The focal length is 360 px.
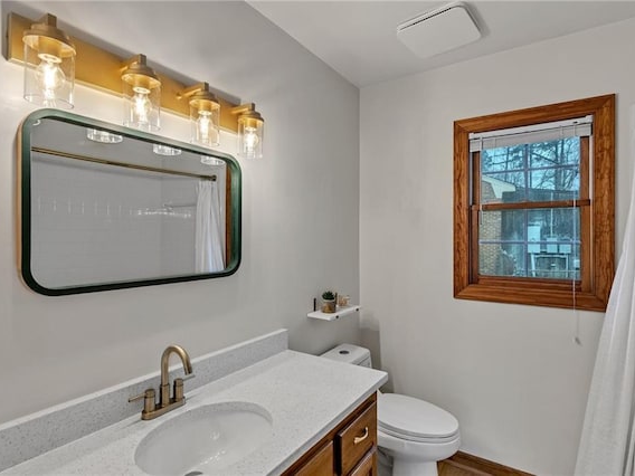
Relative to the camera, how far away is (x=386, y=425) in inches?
72.4

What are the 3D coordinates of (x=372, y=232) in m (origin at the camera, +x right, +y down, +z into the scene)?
(0.39, -0.04, 2.56)

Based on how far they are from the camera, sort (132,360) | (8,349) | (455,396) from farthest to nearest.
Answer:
(455,396)
(132,360)
(8,349)

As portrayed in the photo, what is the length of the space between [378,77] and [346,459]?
2.23 m

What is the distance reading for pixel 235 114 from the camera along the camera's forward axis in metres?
1.55

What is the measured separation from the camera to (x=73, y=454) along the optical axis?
3.16ft

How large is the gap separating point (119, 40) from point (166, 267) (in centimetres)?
77

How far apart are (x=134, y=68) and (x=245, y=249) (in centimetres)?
82

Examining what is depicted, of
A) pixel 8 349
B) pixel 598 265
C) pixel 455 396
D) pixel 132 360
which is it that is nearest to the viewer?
pixel 8 349

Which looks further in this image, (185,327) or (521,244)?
(521,244)

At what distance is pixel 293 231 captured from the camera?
195 cm

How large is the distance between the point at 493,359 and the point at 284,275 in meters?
1.35

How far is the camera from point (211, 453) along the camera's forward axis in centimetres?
122

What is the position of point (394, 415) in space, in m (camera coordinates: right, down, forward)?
(0.40, 0.93, 1.91)

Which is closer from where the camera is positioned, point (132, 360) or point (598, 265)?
point (132, 360)

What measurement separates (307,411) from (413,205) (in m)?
1.60

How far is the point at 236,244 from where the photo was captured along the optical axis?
1.58 m

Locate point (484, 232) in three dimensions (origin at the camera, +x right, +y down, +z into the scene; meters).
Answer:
(1.04, -0.03, 2.27)

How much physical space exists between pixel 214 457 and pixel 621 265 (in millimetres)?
1932

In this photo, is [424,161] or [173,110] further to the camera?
[424,161]

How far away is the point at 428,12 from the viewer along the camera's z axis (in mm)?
1742

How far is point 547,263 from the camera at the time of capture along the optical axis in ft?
6.83

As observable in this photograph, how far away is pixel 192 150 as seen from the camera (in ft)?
4.61
